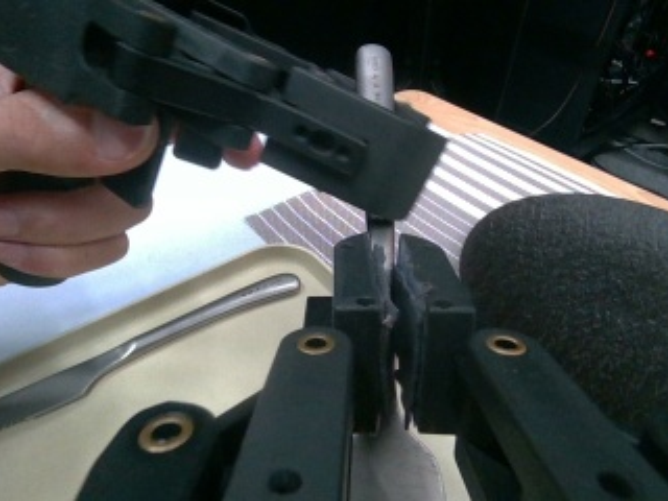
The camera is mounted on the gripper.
Need depth of the knife at pixel <107, 362> from the camera. In cm, please. Return JSON. -> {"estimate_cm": 25.0}
the camera and the spot at <374, 67> more than 10 centimeters apart? Return JSON. -> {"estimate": true}
Compute the depth difference, the spot at <59, 374> minus the spot at <30, 220>. In cm, please. Return JSON. -> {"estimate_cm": 9.5}
How far back from the lens is the spot at <633, 257> in cm? Return JSON. -> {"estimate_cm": 31.1}
How far is the knife at pixel <107, 362> located from the spot at <470, 26> in cm? Return JSON. -> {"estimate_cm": 142.8}
For my depth test, please say which of the spot at <625, 63> and the spot at <470, 26> is the farther object. Return JSON. -> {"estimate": "spot at <625, 63>"}
